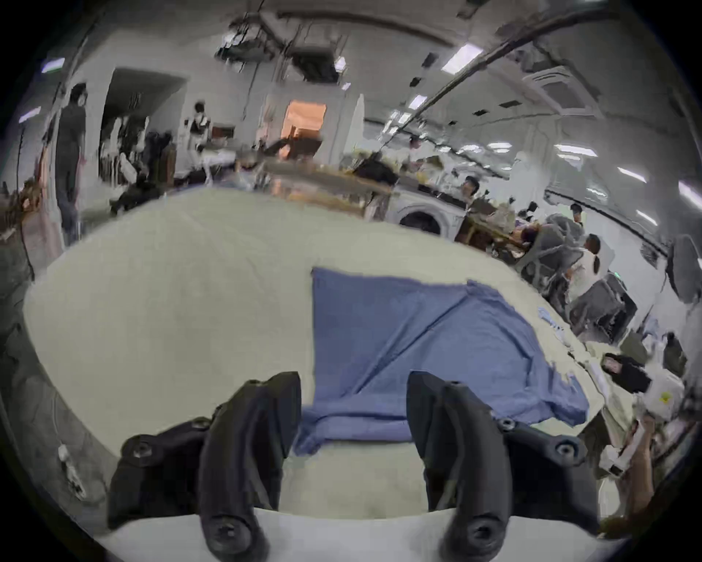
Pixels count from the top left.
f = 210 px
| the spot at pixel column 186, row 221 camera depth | 39.4 cm |
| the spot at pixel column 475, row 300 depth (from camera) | 47.4 cm |
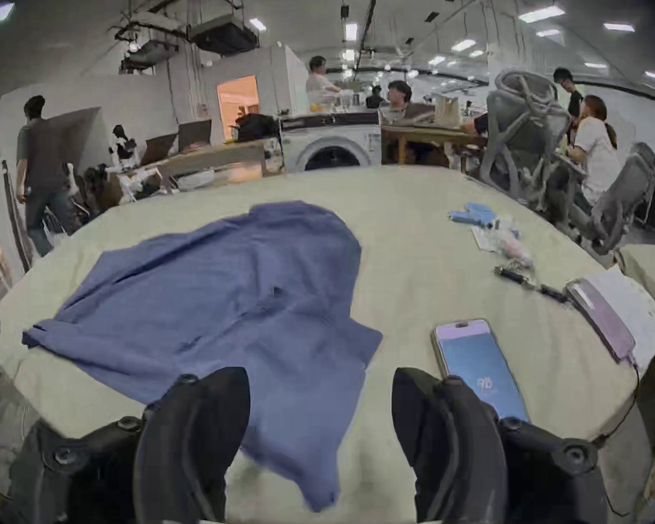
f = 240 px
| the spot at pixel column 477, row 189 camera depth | 69.1 cm |
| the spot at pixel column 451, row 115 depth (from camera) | 113.2 cm |
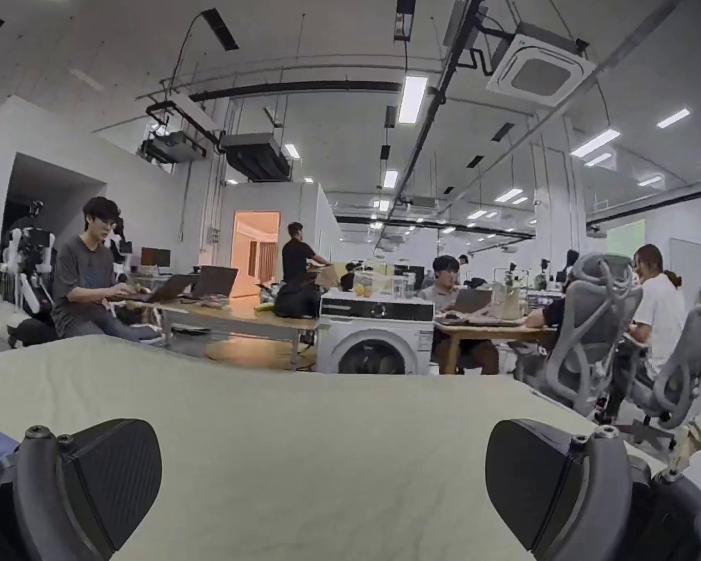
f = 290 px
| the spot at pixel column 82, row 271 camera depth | 116.3 cm |
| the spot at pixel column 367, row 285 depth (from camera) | 160.8 cm |
